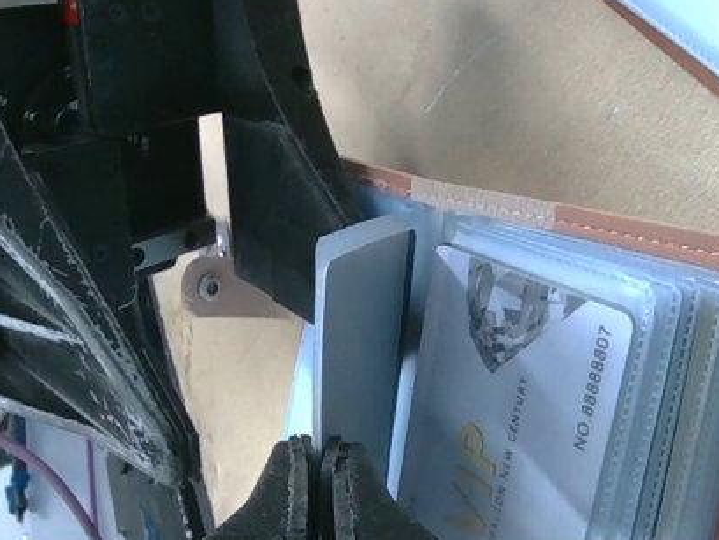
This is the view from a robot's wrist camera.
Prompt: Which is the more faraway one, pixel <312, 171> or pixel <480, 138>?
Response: Pixel <480, 138>.

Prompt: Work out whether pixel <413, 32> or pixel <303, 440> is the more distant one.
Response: Pixel <413, 32>.

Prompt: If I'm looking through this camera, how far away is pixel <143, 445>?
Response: 15.4 centimetres.

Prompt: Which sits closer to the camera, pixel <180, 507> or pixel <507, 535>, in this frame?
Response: Pixel <507, 535>.

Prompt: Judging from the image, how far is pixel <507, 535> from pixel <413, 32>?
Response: 16.7 centimetres.

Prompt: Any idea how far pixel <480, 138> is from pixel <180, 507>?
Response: 31.2 centimetres.

